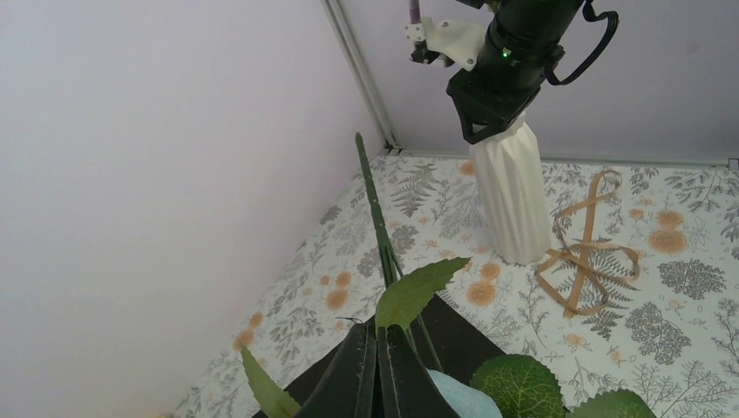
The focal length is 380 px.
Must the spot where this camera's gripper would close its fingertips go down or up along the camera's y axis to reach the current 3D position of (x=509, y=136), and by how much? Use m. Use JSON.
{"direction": "up", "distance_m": 0.115}

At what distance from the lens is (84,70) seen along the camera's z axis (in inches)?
17.82

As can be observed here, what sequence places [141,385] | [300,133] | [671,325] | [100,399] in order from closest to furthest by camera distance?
[671,325] < [100,399] < [141,385] < [300,133]

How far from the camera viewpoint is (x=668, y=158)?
0.621 meters

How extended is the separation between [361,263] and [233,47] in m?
0.418

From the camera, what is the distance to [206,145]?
58.9cm

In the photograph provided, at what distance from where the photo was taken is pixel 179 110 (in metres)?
0.548

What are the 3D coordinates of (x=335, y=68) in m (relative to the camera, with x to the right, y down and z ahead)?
(-0.074, -0.294, 0.792)

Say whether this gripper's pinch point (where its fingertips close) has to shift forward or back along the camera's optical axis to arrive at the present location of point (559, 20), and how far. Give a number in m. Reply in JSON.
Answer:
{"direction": "forward", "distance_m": 0.176}

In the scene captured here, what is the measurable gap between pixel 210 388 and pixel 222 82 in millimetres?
493

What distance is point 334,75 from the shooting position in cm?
79.2

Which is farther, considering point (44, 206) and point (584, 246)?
point (584, 246)

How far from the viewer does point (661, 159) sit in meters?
0.624

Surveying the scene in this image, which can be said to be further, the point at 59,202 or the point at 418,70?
the point at 418,70

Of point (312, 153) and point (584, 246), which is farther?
point (312, 153)

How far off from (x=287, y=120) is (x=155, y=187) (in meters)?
0.267

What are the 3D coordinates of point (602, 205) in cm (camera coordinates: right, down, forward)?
(35.4, -0.3, 57.2)

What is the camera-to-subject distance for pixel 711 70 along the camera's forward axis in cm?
53.0

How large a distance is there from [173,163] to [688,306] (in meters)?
0.693

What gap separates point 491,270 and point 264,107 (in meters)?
0.470

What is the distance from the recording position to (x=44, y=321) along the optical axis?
0.453 meters

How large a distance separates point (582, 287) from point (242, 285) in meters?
0.543

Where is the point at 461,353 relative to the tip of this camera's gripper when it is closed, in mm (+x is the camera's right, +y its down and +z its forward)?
(114, 153, 387)

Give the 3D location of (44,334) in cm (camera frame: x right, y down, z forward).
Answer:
(-39.8, 15.4, 45.4)

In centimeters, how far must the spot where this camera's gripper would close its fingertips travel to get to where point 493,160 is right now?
38.7

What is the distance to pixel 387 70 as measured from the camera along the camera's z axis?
816 mm

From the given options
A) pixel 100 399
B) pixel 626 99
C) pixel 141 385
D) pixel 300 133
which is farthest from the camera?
pixel 300 133
